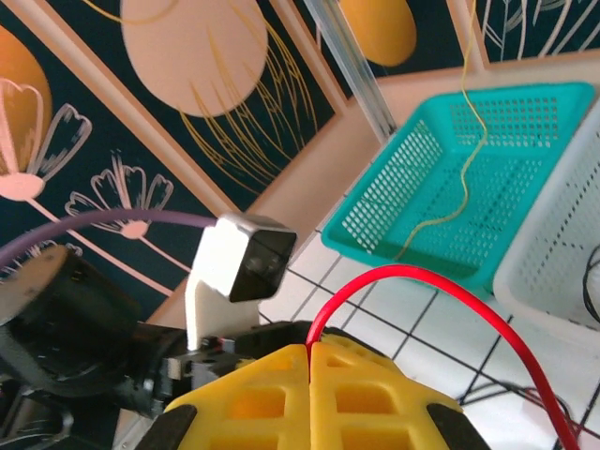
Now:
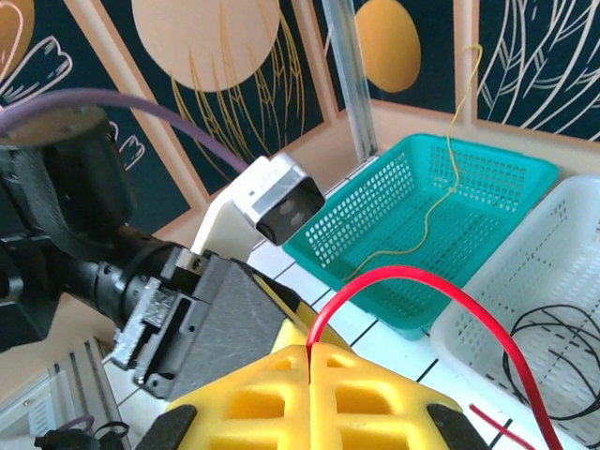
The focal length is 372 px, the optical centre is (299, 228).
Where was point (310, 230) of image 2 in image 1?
[346, 219]
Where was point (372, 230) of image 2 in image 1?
[410, 204]
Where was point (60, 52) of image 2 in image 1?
[78, 116]
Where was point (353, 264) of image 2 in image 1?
[399, 243]
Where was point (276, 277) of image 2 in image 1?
[325, 278]
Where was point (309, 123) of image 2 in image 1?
[321, 119]
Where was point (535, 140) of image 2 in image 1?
[560, 64]
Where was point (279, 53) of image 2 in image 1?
[275, 61]
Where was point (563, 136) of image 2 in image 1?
[592, 50]
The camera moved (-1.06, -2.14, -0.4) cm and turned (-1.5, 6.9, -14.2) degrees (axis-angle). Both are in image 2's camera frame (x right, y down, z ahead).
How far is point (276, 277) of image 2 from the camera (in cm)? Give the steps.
Match in image 1: (325, 278)
Lens distortion: small
With the camera's turn undone = (325, 278) rotated by (1.5, -6.9, 14.2) degrees = (269, 268)
Disparity in y = 268 - 277 = -9 px, too small to triangulate
Estimated depth: about 66.9 cm
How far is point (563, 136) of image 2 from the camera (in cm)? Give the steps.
Match in image 1: (592, 50)
Lens distortion: small
With the camera's turn undone = (592, 50) rotated by (1.5, -6.9, 14.2) degrees = (560, 121)
Disparity in y = 121 - 136 = -15 px
Pixels from centre = 121 - 228 = -107 px
Depth = (focal length * move down - pixels from centre * move ahead) / disparity = (372 * (-2.14) - (-107) * (-0.4)) / (-15) = (-796.08 - 42.8) / (-15) = -838.88 / (-15) = 55.9 cm
